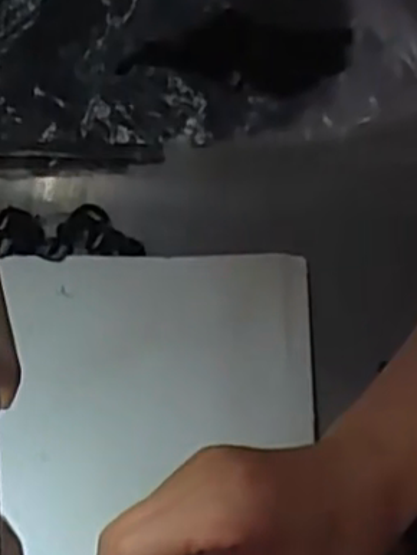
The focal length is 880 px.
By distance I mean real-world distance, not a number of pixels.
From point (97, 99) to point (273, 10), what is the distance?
10.2 centimetres

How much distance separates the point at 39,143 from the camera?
45.9 centimetres

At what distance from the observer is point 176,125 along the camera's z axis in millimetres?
458

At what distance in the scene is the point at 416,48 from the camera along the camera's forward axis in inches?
18.77

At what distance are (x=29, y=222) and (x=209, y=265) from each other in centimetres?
9.6

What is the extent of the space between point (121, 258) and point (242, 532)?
18.2 centimetres

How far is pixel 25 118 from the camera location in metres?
0.456

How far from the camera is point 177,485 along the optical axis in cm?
29.9

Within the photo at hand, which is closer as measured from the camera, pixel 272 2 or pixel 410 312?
pixel 272 2

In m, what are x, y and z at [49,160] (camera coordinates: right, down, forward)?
(-0.084, -0.062, 0.467)

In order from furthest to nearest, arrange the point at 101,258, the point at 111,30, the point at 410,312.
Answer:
the point at 410,312 > the point at 111,30 > the point at 101,258

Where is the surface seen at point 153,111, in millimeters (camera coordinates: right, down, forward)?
(-29, -86, 459)

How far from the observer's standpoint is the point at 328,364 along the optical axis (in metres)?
0.640

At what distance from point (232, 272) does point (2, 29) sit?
18.4cm

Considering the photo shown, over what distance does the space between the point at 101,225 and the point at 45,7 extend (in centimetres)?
13.2

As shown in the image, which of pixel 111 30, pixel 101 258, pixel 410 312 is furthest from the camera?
pixel 410 312

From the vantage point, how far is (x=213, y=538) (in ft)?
0.921

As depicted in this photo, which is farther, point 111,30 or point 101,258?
point 111,30

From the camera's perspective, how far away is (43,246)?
17.45 inches

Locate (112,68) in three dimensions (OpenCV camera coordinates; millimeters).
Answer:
(-50, -110, 463)

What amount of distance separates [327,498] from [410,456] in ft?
0.126

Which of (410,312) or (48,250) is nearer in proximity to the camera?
(48,250)

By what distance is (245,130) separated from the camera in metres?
0.459
